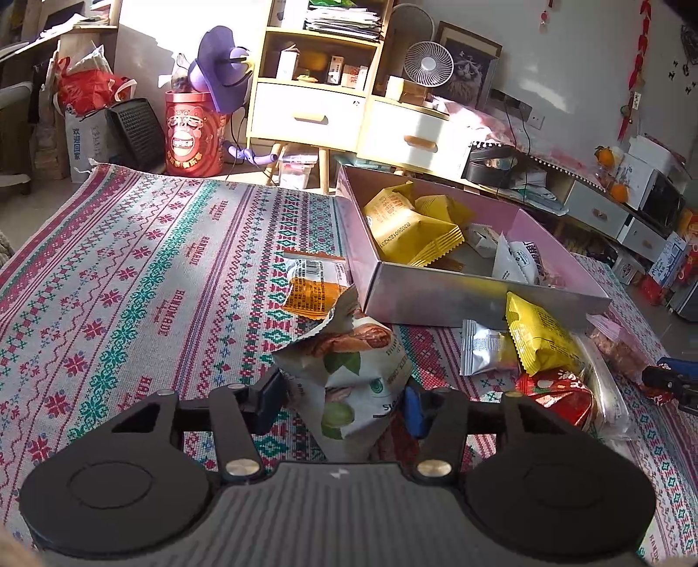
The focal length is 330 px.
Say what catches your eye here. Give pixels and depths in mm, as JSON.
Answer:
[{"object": "patterned cloth", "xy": [131, 271], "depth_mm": 202}, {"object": "white nut-snack bag", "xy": [349, 371], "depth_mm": 122}, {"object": "orange packet", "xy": [314, 288], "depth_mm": 214}, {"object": "white packet", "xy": [519, 262], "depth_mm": 244}, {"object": "open box", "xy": [480, 297], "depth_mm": 209}]

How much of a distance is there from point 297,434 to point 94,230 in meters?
0.250

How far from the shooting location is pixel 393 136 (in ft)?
3.285

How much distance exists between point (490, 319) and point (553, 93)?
155.4 cm

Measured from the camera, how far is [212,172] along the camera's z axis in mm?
1128

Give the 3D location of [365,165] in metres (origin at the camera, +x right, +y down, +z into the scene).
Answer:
(0.100, -0.504, 1.162)

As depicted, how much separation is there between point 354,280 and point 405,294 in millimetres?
49

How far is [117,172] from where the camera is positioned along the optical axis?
29.8 centimetres

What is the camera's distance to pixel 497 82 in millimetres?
1055

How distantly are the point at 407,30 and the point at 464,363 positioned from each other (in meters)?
1.288

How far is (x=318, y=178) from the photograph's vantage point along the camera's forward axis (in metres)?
1.186

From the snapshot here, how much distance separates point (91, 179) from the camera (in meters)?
0.279

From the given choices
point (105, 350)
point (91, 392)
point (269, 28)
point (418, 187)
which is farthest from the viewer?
point (269, 28)

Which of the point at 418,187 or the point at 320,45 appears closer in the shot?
the point at 418,187

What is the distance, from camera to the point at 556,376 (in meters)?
0.167

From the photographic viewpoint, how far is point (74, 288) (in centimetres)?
17.2

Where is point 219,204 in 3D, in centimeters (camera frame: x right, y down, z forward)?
(-11.7, -9.3, 29.6)
